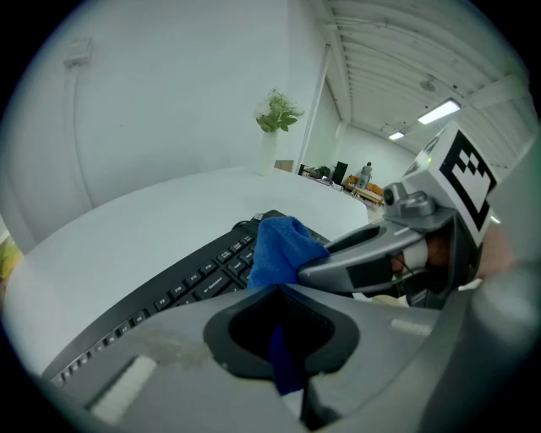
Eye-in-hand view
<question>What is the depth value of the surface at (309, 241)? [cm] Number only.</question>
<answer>11.5</answer>
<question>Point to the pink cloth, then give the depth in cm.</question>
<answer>Not in the image.</answer>
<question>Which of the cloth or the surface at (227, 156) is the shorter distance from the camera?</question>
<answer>cloth</answer>
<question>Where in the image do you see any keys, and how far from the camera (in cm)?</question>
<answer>(192, 277), 11.1 cm</answer>
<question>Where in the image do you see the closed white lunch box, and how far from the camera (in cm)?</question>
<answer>Closed white lunch box not visible.</answer>
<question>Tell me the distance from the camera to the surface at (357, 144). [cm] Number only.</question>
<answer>372.8</answer>
